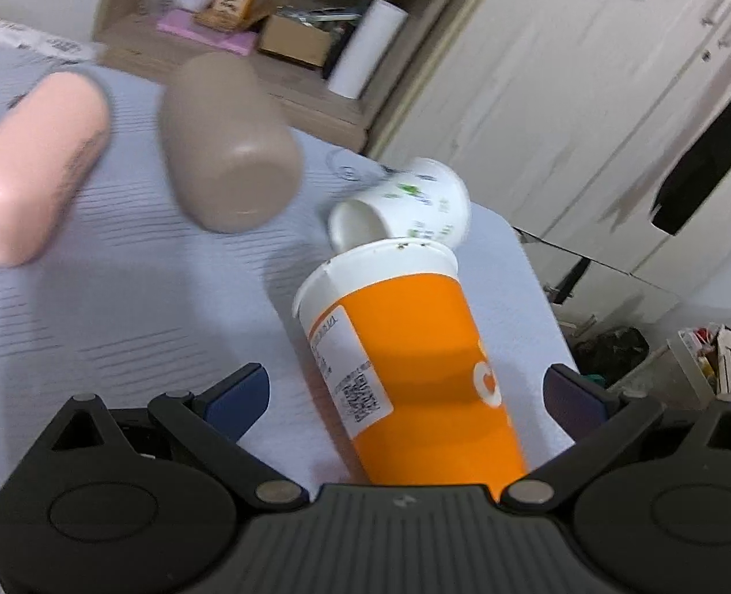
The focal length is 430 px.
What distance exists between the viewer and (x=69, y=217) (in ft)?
0.64

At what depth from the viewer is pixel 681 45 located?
470 mm

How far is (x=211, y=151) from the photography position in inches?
7.88

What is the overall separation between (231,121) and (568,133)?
1.969 feet

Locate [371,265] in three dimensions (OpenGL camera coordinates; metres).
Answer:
(0.003, 0.013, -0.172)

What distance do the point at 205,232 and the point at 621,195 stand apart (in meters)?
0.79

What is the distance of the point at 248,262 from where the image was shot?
24.1 cm

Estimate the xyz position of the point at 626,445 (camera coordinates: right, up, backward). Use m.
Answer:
(0.049, -0.030, -0.068)

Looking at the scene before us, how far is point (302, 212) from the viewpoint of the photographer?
0.29 m

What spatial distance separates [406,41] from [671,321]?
3.909 feet

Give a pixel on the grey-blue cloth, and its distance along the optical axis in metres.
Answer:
(79, 314), 0.169 metres

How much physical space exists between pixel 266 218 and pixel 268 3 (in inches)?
27.19

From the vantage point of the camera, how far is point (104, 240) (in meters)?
0.20

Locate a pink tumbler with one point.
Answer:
[28,165]

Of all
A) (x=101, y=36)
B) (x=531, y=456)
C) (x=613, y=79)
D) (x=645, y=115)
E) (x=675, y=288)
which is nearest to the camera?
(x=531, y=456)

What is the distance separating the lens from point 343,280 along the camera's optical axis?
173 mm

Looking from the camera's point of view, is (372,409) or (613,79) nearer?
(372,409)

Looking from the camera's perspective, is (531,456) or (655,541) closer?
(655,541)

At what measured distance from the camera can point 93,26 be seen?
0.46m

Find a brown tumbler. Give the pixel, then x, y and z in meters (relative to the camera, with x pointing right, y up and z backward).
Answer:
(229, 141), at (-0.070, 0.077, -0.200)
